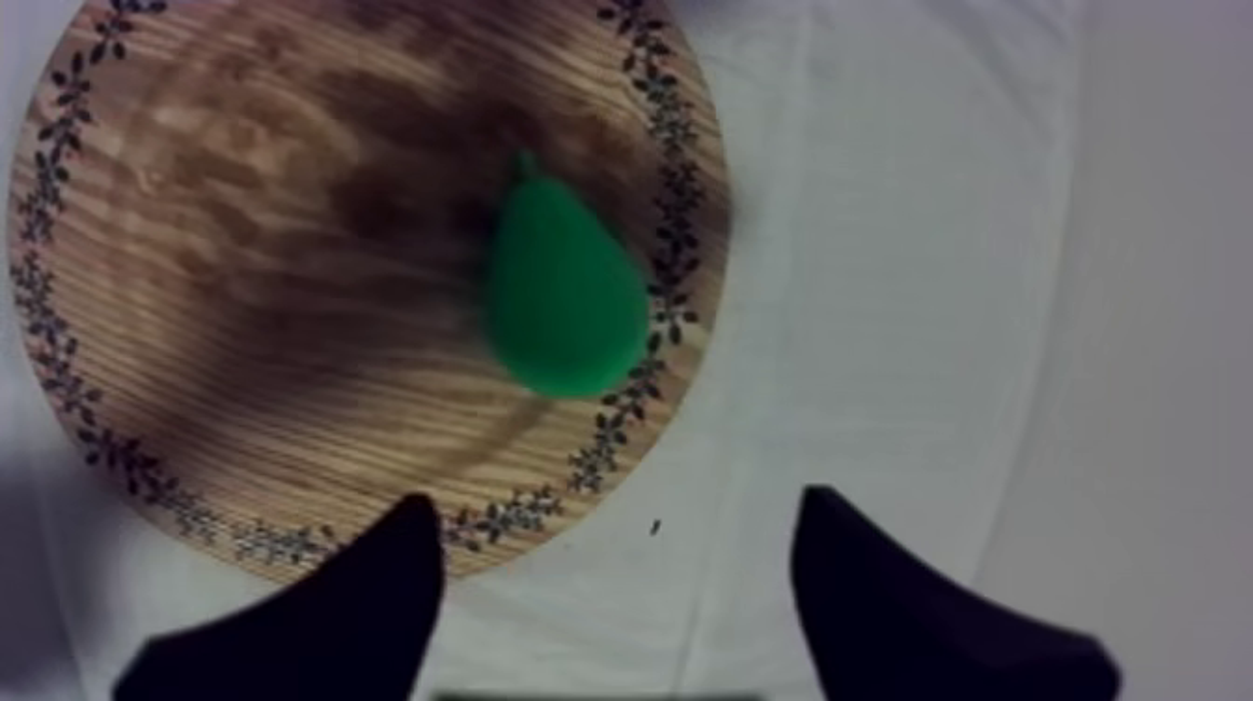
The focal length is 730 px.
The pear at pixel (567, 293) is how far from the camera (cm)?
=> 24.4 centimetres
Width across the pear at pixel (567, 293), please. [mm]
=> 54 millimetres
